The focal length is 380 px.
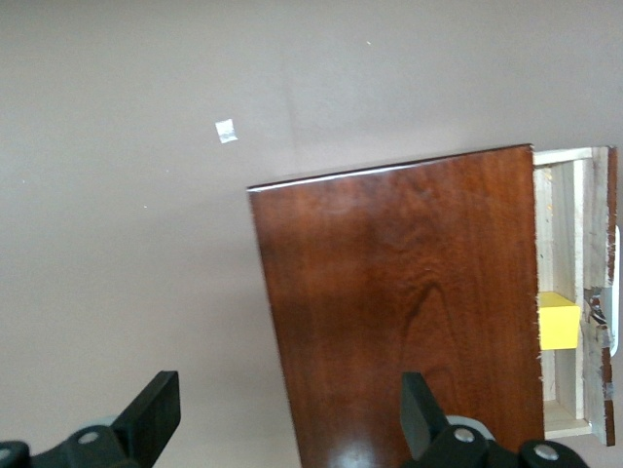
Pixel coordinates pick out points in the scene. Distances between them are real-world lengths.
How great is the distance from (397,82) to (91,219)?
19.13 inches

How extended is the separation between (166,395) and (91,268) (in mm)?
522

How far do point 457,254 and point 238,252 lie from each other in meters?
0.327

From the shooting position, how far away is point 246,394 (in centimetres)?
61.2

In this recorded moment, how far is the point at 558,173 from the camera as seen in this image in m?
0.406

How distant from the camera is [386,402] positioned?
1.249 ft

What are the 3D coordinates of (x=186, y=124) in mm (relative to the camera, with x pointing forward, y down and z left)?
(528, -160, 180)

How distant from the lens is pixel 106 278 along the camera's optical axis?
1.894 feet

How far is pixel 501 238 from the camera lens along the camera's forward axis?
34.4 cm

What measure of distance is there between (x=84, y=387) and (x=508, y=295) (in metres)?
0.649

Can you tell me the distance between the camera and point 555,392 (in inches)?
18.63

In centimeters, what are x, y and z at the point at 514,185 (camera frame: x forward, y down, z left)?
(33.4, -4.7, -17.8)

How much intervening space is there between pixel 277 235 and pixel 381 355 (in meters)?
0.155

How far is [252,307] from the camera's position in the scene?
0.581 m

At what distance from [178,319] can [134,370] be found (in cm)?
11.9

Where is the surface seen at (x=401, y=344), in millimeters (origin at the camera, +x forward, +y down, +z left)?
(367, 104, -85)

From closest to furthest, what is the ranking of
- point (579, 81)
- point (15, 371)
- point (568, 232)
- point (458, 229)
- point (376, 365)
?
point (458, 229) → point (376, 365) → point (568, 232) → point (579, 81) → point (15, 371)

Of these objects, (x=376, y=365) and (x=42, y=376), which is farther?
(x=42, y=376)

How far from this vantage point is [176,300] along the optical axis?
0.582m

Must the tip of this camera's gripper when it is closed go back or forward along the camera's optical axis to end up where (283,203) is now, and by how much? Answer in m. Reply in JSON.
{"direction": "forward", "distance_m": 0.176}

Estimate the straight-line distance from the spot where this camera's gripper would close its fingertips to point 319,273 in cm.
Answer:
19.2

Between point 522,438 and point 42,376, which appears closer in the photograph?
point 522,438

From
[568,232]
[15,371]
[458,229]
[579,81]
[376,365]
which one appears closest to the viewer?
[458,229]

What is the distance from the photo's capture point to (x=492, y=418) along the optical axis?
382 millimetres

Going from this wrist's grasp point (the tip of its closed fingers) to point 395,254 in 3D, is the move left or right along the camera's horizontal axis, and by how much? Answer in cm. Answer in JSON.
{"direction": "right", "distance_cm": 8.5}

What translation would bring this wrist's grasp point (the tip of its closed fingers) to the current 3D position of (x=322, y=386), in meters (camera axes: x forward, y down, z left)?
(0.214, 0.087, -0.019)

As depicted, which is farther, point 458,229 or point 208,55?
point 208,55
